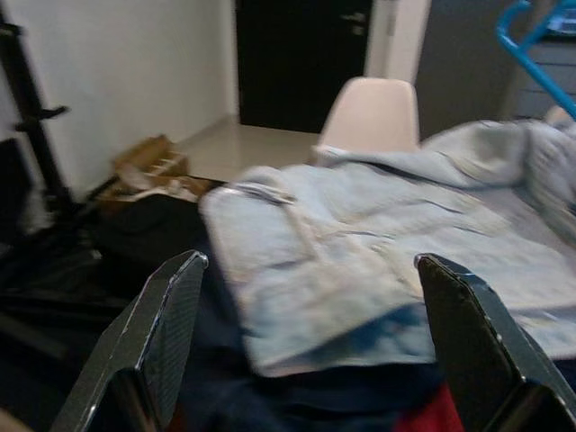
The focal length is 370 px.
- the spot at x=463, y=340 vs the spot at x=375, y=184, which is further away
- The spot at x=375, y=184
- the spot at x=484, y=180 vs the spot at x=437, y=315, which is further away
- The spot at x=484, y=180
- the spot at x=356, y=210 vs the spot at x=238, y=317, which is further away
- The spot at x=356, y=210
- Tell me how far into the scene the spot at x=551, y=168 sits, measured from the camera.
- Approximately 253 millimetres
- How far are the spot at x=463, y=340 and the spot at x=238, y=317 from each other?
- Approximately 122 millimetres
- Report the point-to-point distance between the spot at x=356, y=210 and the spot at x=551, y=168.
- Approximately 138 millimetres
